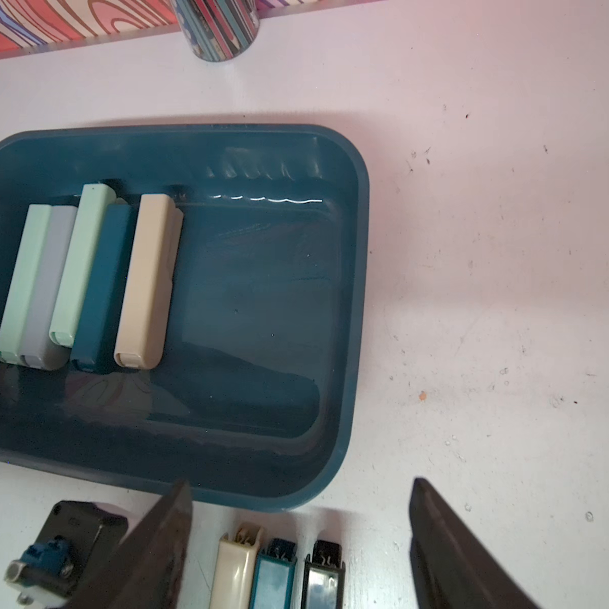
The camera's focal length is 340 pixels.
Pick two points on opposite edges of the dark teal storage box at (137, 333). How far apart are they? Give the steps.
Actual span ≈ 25.0 cm
Edge pixels: (116, 485), (167, 125)
Apparent span = √((167 - 116)² + (485 - 125)²) = 364 px
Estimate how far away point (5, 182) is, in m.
0.32
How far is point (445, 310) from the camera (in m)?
0.28
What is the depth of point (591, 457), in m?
0.24
